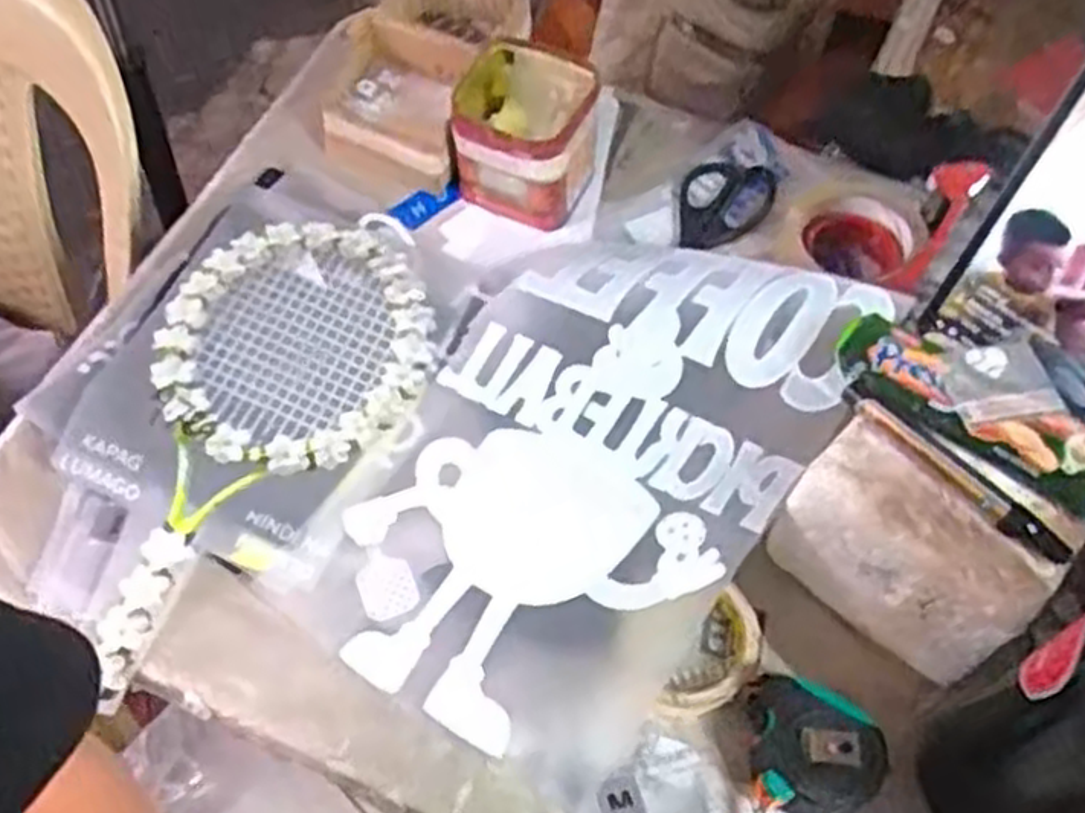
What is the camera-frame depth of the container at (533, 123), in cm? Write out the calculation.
Edge pixels: (526, 42), (527, 226)
True size across the view ≈ 13.6 cm
Apparent size = √((527 − 526)² + (226 − 42)²) = 184 px
Focal length ≈ 1050 px
Distance = focal length × true size / apparent size = 1050 × 13.6 / 184 = 77.6 cm
